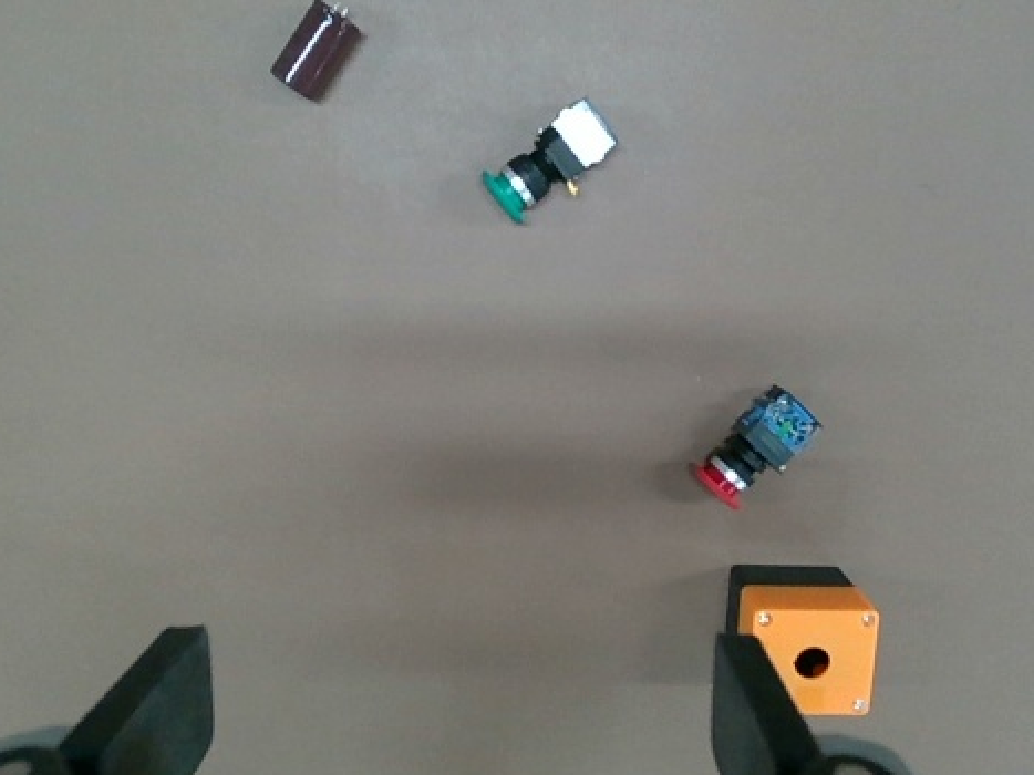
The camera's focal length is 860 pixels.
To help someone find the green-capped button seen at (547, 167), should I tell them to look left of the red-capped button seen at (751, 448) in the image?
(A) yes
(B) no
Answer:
(A)
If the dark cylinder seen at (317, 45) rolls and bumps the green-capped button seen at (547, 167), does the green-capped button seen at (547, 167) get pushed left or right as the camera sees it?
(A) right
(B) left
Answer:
(A)
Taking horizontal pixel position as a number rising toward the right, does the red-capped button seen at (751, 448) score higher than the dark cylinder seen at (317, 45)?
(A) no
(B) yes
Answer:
(B)
